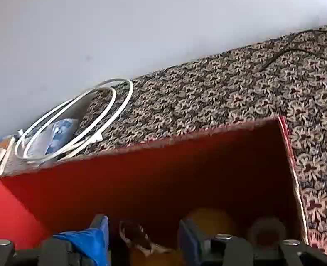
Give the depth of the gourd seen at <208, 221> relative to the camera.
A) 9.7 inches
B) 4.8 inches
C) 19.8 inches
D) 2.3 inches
A
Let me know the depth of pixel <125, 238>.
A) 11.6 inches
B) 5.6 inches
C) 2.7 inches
A
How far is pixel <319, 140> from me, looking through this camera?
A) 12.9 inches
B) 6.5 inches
A
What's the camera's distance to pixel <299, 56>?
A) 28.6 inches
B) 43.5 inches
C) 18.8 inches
C
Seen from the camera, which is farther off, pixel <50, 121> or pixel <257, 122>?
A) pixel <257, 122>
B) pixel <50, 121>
B
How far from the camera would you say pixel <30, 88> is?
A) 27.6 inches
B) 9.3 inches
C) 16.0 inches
A
